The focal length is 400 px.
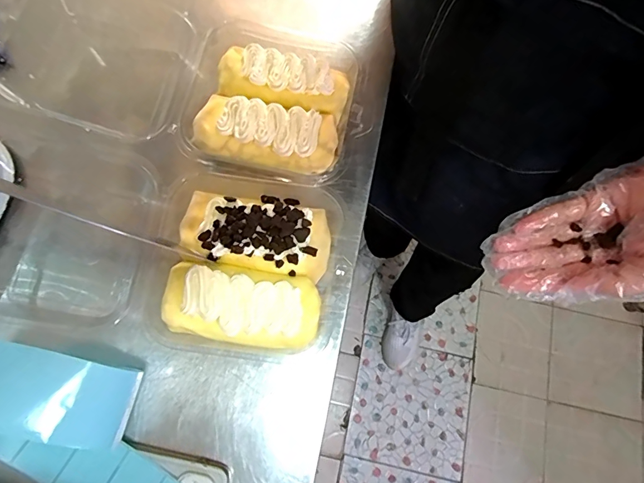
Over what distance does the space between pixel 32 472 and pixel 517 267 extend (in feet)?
1.233

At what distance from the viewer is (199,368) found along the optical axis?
30.9 centimetres

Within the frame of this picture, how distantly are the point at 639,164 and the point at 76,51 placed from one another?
0.470 meters

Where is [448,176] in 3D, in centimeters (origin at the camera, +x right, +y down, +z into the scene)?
(14.0, -7.3, 46.1)

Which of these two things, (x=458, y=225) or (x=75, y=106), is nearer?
(x=75, y=106)

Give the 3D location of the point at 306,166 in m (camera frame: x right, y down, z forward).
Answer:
(-0.013, -0.062, 0.331)

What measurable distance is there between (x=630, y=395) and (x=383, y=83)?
3.918 ft

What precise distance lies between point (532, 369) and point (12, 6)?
1260 mm

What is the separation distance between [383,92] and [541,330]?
3.280 feet

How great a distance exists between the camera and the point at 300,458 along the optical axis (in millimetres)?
299

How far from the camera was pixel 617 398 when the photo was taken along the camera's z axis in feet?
3.658

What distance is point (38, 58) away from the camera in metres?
0.333

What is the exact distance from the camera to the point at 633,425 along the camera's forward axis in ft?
3.570

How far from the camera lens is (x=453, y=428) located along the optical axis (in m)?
1.046

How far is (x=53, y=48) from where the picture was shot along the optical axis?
34.2cm

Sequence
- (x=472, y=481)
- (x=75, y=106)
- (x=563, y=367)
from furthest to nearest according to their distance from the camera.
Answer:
(x=563, y=367) > (x=472, y=481) > (x=75, y=106)

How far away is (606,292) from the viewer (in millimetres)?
286

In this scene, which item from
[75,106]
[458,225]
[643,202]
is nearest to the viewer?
[643,202]

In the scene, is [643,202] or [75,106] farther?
[75,106]

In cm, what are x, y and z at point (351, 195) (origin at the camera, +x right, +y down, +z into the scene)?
(2.5, -4.1, 35.8)

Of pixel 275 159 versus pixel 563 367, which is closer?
pixel 275 159

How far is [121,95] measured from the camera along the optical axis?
0.397 meters
